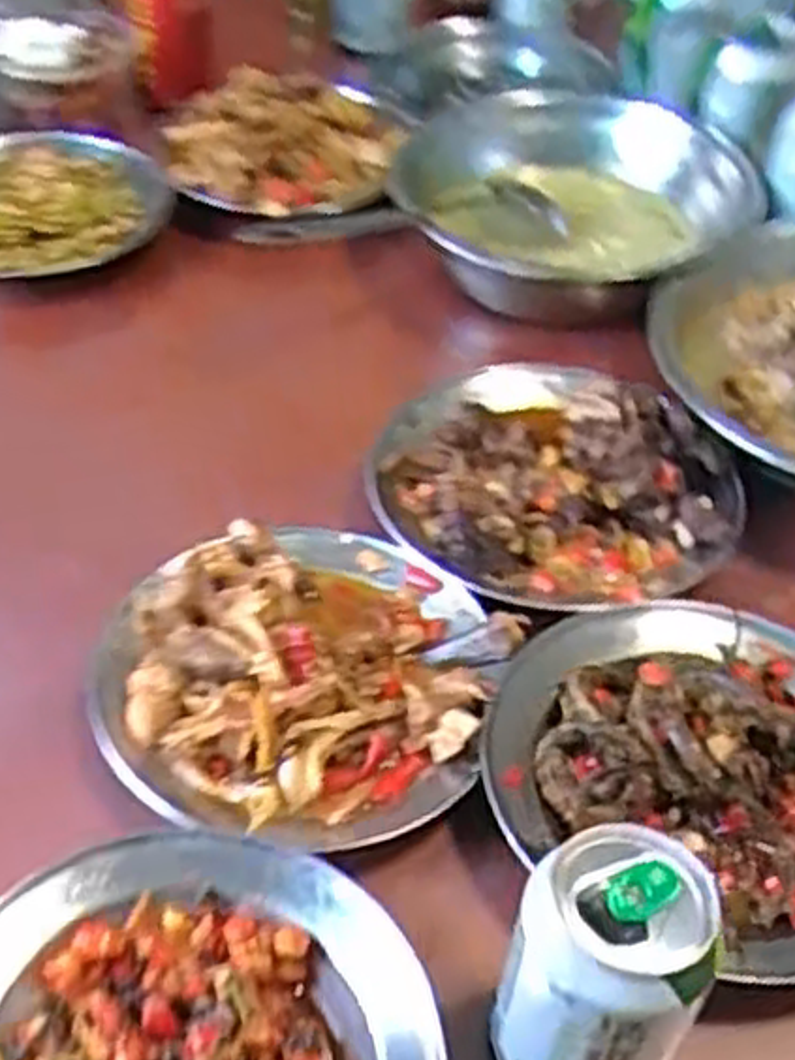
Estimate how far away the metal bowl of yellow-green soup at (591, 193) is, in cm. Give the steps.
Opposite edges: (395, 155), (764, 215)
Physical size ≈ 24.7 cm
Size in the image = √((764 − 395)² + (215 − 155)²) = 374 px
Focal length ≈ 1270 px
Distance = focal length × physical size ÷ size in the image = 1270 × 24.7 ÷ 374 = 83.9 cm
